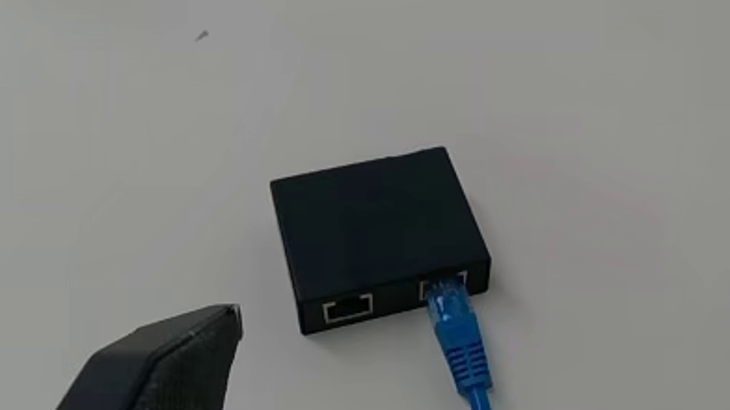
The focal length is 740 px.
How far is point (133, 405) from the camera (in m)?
0.069
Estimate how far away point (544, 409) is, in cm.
19.1
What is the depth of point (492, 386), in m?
0.194
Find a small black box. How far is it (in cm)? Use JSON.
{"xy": [375, 230], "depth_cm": 20.4}
